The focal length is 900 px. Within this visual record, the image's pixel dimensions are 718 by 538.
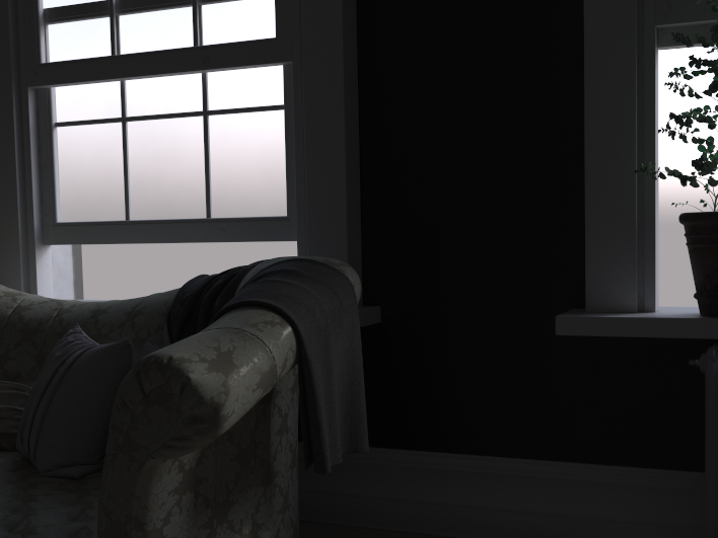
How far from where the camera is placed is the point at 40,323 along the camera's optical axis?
3.56 m

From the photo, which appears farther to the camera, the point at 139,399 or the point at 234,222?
the point at 234,222

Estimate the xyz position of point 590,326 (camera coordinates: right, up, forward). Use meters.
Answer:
(0.78, -0.20, 3.00)

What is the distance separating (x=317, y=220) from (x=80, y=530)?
5.24 feet

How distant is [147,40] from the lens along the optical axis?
3960 millimetres

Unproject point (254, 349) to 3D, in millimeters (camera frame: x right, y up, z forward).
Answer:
(-248, -191, 2151)

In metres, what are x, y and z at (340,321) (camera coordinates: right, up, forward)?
(-0.05, -0.15, 2.52)

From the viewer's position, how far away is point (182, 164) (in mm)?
3980

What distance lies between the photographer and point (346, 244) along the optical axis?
3545mm

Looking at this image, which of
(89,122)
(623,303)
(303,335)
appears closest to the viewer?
(303,335)

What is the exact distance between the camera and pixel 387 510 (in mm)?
3626

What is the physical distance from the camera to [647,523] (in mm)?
3204

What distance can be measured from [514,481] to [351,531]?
2.33 ft

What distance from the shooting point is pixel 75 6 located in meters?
4.11

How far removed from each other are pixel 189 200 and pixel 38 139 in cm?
85

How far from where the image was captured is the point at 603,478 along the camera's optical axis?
3276 mm

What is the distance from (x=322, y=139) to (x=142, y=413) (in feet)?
5.74

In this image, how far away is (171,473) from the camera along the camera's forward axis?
2.14 meters

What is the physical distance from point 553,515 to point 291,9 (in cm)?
223

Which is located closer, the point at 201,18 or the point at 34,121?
the point at 201,18

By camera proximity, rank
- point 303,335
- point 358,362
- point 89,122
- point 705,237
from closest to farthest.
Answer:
point 303,335 → point 358,362 → point 705,237 → point 89,122

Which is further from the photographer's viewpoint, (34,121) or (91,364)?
(34,121)

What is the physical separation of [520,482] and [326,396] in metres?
1.34
